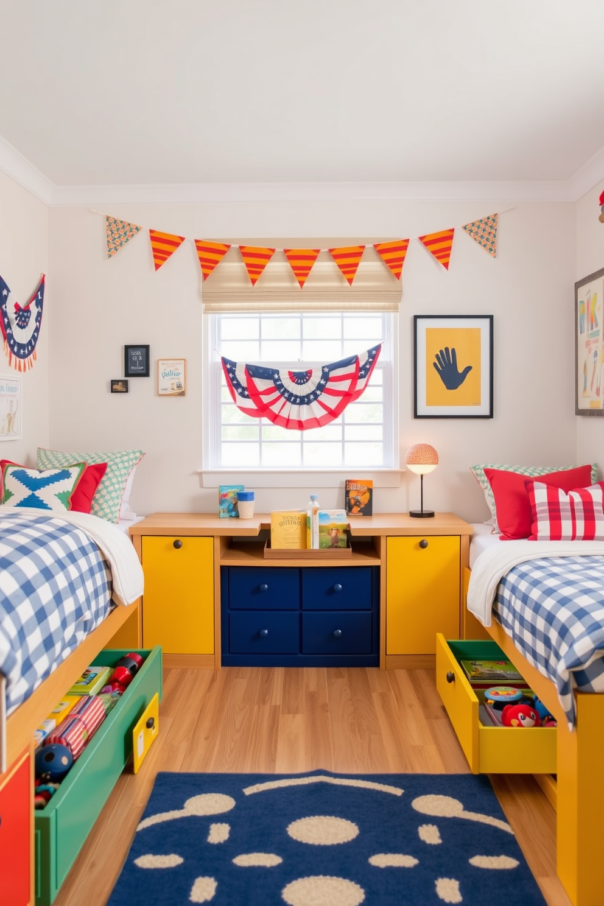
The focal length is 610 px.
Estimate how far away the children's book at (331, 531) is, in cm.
306.4
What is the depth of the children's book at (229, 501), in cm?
326.4
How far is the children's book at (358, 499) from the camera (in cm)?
329.9
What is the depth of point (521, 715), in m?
2.041
